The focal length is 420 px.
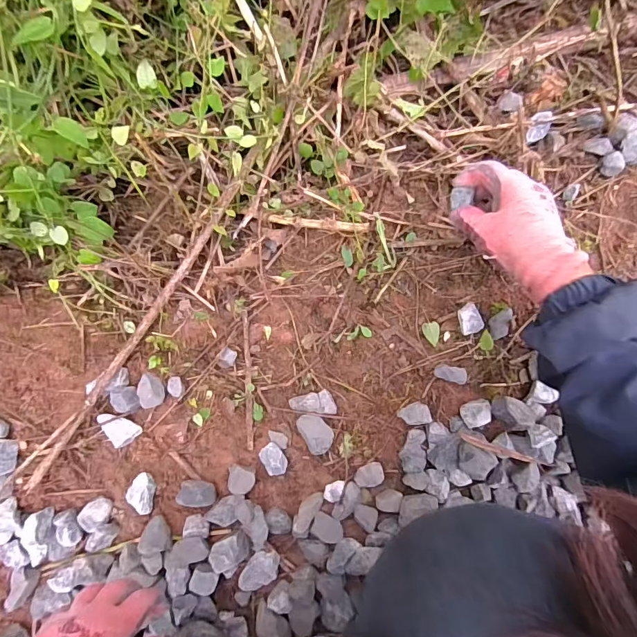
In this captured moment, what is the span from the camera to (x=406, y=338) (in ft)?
1.63

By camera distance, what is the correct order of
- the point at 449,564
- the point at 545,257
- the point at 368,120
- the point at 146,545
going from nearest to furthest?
1. the point at 449,564
2. the point at 545,257
3. the point at 146,545
4. the point at 368,120

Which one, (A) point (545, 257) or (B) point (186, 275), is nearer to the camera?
(A) point (545, 257)

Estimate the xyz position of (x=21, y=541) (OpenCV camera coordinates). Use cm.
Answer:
(-35.2, 26.4, 50.4)

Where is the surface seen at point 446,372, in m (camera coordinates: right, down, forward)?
(0.145, 0.060, 0.479)

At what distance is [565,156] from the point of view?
53.4 centimetres

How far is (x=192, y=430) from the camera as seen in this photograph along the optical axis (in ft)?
1.65

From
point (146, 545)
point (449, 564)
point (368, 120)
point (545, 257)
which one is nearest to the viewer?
point (449, 564)

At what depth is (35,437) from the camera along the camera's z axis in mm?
511

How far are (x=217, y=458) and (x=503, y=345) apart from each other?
35.9 centimetres

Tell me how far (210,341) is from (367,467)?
23.1 cm

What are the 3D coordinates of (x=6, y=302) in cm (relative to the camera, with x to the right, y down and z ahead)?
(-37.6, -1.9, 51.2)

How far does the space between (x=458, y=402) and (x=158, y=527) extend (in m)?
0.37

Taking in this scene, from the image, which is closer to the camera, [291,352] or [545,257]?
[545,257]

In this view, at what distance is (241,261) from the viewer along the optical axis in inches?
19.29

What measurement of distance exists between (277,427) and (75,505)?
26.9 cm

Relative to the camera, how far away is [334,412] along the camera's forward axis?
0.48 meters

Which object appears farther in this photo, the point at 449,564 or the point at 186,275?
the point at 186,275

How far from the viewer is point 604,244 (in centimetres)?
50.6

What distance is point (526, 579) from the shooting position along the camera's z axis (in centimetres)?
16.3

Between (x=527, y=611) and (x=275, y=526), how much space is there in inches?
14.34

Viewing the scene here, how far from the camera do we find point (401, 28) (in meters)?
0.52

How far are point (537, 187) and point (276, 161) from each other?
28.6 cm
